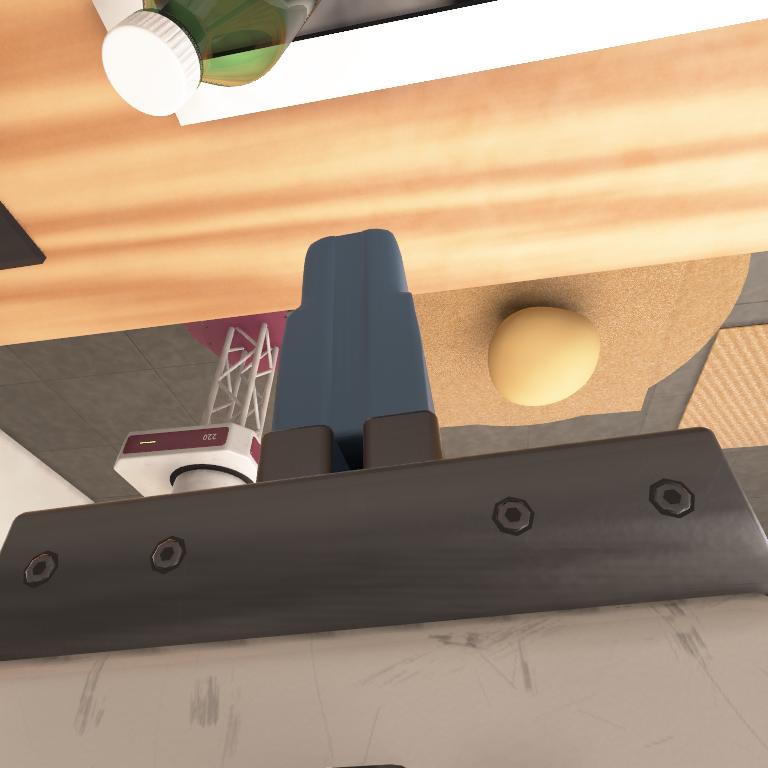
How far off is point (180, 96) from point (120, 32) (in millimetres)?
26

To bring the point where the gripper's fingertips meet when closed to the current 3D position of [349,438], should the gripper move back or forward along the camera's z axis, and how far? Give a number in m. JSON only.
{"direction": "back", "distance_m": 0.046}

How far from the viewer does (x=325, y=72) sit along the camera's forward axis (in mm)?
379

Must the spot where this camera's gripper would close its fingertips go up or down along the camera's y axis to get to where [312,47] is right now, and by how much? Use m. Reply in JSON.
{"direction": "up", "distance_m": 0.211}

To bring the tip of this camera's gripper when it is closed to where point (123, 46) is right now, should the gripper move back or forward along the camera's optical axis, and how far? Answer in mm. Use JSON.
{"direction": "forward", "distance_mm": 64}

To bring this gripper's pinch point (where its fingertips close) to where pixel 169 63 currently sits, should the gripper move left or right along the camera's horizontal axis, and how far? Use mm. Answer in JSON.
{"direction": "left", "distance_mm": 75}

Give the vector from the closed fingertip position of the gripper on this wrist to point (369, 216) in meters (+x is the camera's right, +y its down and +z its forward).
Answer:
(-0.009, -0.136, 0.368)

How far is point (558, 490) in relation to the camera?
0.207ft

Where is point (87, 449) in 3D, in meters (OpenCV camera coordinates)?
(-1.413, 0.312, 2.530)

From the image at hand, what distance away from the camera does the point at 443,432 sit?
2.36 m

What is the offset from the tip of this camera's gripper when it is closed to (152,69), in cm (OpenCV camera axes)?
(-8.2, -9.6, 6.9)

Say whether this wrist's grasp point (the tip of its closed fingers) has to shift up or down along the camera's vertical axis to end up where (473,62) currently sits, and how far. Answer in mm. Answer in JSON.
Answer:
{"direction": "up", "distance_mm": 204}

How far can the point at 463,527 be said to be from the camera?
0.06 metres

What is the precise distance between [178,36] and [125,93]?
30mm

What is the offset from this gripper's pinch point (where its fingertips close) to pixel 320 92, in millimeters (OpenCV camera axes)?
(-42, -192, 260)

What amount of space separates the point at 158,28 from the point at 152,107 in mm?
28

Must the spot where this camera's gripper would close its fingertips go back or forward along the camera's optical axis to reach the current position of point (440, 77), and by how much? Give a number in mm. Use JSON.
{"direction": "forward", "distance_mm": 250}

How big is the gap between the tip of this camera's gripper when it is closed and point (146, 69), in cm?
14.6

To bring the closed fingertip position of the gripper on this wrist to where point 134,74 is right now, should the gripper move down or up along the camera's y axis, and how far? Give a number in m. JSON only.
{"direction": "up", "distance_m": 0.096}

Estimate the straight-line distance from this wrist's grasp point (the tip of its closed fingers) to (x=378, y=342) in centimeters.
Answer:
4.1
